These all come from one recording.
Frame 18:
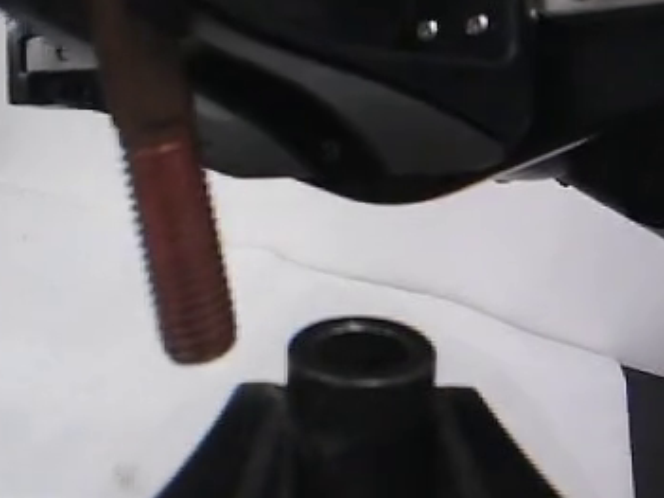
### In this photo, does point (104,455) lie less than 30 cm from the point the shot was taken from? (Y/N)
N

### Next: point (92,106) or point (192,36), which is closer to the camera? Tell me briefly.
point (192,36)

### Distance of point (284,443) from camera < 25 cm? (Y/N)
Y

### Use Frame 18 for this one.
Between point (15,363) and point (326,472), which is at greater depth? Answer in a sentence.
The farther one is point (15,363).

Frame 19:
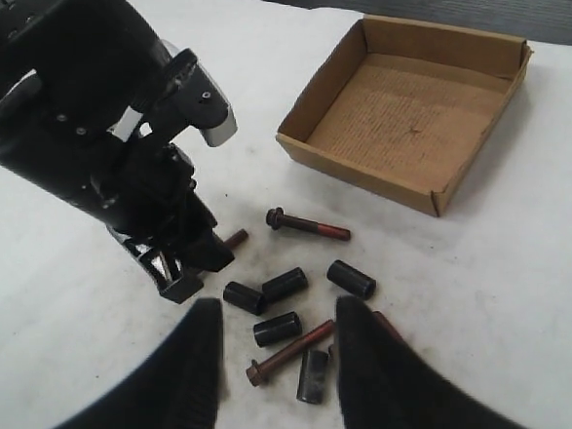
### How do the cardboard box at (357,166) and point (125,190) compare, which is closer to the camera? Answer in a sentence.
Point (125,190) is nearer the lens.

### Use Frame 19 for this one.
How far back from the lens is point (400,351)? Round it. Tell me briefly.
About 9 cm.

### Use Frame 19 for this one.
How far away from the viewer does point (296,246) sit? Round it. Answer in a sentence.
Its depth is about 41 cm.

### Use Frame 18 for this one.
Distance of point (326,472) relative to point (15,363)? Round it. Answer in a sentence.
It's about 55 cm.

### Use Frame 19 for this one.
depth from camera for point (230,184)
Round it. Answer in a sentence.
It's roughly 47 cm from the lens.

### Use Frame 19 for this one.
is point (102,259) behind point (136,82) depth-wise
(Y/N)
Y

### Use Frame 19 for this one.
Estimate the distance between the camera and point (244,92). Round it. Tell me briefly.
Roughly 52 cm from the viewpoint.

